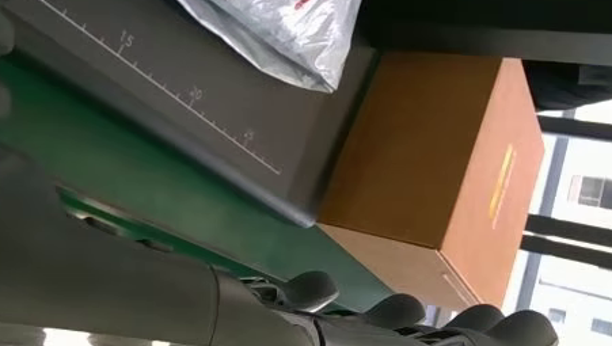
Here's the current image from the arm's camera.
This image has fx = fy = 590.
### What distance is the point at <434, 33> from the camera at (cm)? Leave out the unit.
41

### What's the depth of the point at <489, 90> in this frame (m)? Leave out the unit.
0.46

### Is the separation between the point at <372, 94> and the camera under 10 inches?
no

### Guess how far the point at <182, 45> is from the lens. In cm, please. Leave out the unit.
31

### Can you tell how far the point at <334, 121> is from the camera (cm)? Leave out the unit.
45

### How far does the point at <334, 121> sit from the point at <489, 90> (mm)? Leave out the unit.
132

